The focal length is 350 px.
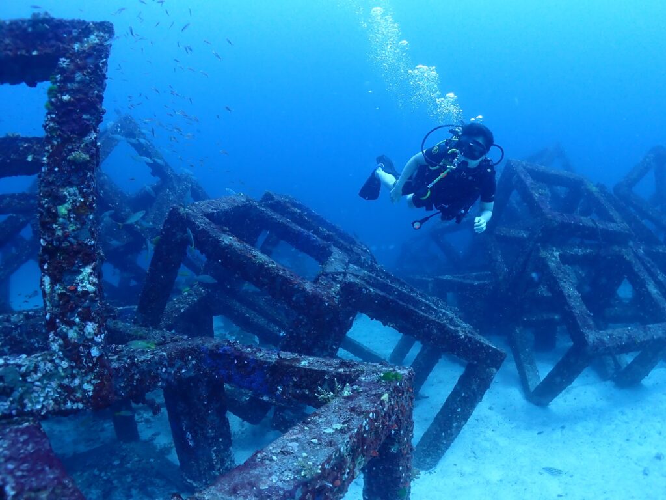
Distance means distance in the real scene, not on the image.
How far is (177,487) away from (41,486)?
406 centimetres

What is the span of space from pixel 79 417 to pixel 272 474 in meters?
6.18

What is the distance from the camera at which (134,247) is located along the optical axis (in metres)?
9.05

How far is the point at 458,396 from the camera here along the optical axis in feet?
17.5

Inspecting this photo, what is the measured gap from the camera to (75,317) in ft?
7.40

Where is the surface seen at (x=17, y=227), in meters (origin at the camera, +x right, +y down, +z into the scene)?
(-6.33, -0.45, 7.04)

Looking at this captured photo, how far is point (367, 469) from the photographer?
2.81 metres

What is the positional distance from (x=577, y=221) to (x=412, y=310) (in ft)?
17.7

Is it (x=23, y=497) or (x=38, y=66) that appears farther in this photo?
(x=38, y=66)

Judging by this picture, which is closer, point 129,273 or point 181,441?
point 181,441

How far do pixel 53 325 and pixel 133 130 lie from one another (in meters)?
12.1

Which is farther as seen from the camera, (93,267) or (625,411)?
(625,411)

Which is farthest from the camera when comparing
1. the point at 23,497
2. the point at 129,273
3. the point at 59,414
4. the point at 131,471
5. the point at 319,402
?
the point at 129,273

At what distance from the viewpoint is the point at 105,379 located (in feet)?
7.54

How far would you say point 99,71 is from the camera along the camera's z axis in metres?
2.90

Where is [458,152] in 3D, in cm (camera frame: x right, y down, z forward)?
(209, -161, 581)

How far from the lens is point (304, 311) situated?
4.29 metres

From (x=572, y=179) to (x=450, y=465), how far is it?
8.71 metres

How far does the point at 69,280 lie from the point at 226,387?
342 centimetres

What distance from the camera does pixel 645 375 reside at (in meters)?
7.59

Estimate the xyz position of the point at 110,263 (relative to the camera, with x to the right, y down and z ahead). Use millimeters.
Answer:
(-5767, 346, 9102)

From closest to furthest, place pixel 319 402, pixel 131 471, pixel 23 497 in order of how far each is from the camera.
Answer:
1. pixel 23 497
2. pixel 319 402
3. pixel 131 471

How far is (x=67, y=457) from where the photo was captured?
17.1 ft
